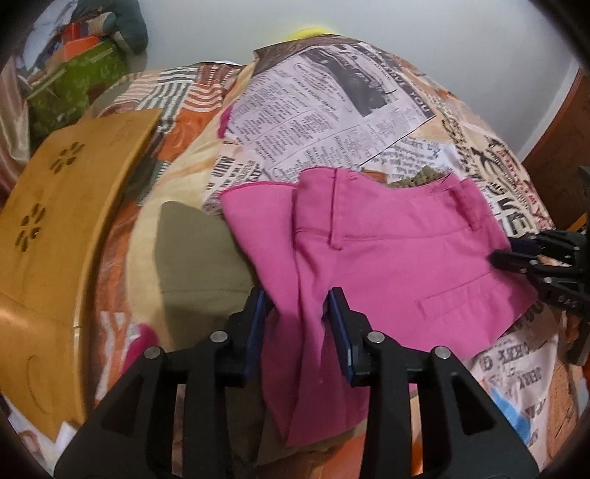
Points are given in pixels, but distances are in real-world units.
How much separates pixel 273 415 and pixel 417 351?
7.3cm

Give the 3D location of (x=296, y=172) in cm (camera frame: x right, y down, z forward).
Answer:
(0.1, -5.8, 19.7)

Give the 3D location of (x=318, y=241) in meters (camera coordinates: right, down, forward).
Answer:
(0.012, 0.002, 0.123)

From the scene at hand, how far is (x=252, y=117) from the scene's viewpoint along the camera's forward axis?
0.771 ft

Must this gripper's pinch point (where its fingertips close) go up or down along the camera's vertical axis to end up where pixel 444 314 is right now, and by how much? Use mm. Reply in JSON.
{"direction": "down", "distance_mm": 21}

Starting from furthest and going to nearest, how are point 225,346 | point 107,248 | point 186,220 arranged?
point 107,248 > point 186,220 > point 225,346

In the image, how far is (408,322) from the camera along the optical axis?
4.94 inches

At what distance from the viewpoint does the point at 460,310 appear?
0.445ft

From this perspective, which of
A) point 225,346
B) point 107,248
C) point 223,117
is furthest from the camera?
point 223,117

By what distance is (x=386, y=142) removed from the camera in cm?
24.6

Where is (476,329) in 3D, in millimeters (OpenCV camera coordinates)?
(148, 75, 129)

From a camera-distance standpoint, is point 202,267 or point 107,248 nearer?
point 202,267

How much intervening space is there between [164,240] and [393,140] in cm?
27.1

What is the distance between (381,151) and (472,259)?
15.7cm

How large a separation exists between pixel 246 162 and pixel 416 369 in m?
0.21

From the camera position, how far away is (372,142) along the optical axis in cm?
23.8

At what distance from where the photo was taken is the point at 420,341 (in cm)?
12.0

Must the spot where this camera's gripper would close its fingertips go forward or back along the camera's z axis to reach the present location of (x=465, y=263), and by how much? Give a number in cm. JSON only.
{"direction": "forward", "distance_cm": 2.6}

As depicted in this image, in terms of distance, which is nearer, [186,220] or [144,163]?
[186,220]

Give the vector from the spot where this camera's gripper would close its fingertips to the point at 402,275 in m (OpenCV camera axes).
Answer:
(0.072, -0.009, 0.008)

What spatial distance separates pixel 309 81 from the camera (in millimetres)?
253

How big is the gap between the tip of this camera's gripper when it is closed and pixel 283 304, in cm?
2.5

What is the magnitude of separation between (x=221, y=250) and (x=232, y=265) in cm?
1.2

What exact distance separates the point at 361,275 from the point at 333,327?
0.05 m

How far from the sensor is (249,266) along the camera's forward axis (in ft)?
0.41

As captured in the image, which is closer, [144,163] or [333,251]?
[333,251]

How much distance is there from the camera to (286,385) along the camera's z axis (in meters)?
0.09
